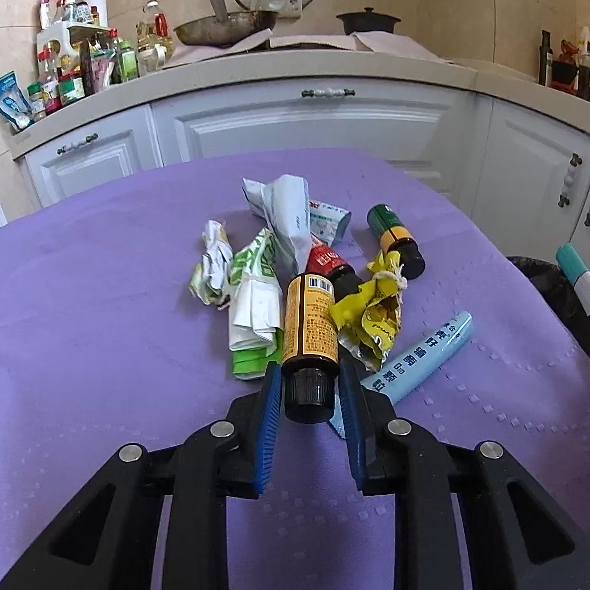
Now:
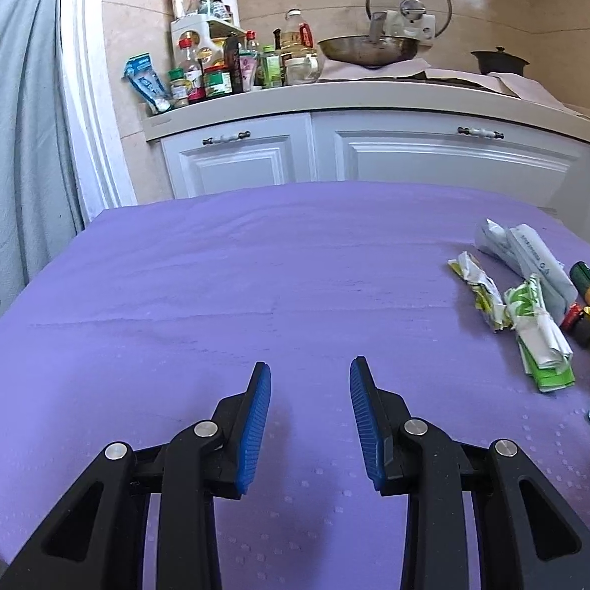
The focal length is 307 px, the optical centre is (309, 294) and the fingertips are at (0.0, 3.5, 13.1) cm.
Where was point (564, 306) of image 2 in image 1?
[292, 265]
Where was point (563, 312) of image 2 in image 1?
[291, 272]
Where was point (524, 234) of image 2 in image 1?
[276, 186]
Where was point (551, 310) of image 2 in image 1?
[279, 272]
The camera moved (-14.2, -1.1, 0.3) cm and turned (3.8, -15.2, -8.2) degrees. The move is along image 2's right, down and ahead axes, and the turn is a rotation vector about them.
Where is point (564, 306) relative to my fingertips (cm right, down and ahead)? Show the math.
In image 1: (292, 265)
Lens distortion: too large to triangulate
Depth by eye ≈ 15.8 cm
Right of the camera ≈ 17.7 cm
Down from the camera ≈ 0.8 cm
Offset = (right, down, depth) - fingertips = (17.7, 0.8, 15.8) - (0.0, 3.5, 13.1) = (17.7, -2.7, 2.7) cm
Between the fingers? no
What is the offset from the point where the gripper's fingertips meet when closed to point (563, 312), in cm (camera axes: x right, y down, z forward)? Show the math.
In image 1: (291, 272)
Lens distortion: too large to triangulate
Depth by eye ≈ 15.9 cm
Right of the camera ≈ 17.7 cm
Down from the camera ≈ 1.2 cm
Offset = (right, down, depth) - fingertips = (17.7, 1.2, 15.9) - (0.0, 3.5, 13.1) = (17.7, -2.3, 2.8) cm
Between the fingers? no
